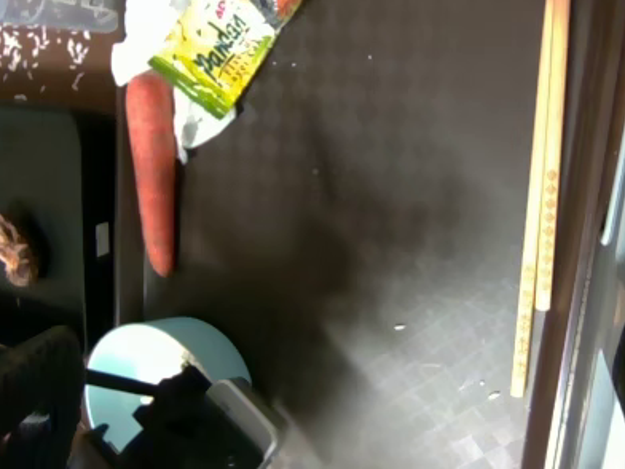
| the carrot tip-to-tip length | 5 in. |
